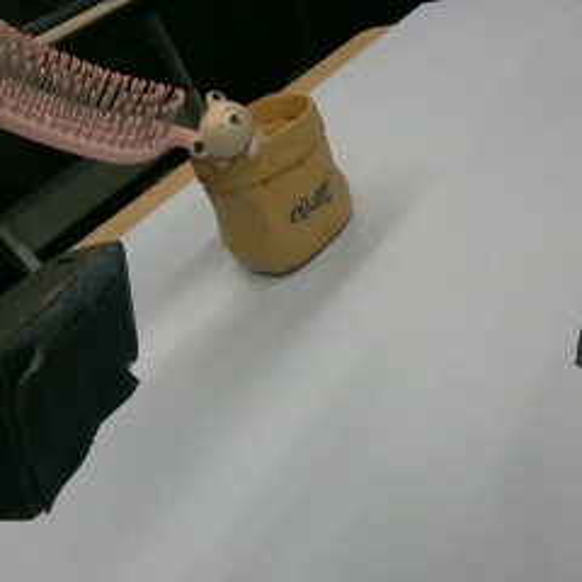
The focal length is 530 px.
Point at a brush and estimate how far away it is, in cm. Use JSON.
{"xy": [25, 78], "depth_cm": 21.7}
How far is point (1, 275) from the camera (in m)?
1.54
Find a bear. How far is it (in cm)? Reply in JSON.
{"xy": [224, 127], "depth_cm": 25.2}
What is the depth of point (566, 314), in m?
0.22
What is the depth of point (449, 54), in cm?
48.1
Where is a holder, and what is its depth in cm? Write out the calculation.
Location: (280, 183)
Endpoints: (242, 105), (305, 263)
Size in pixels = √((305 − 242)² + (263 − 105)²) = 170 px
Actual size ≈ 9.4 cm
Depth = focal length × actual size ÷ size in pixels = 530 × 9.4 ÷ 170 = 29.3 cm
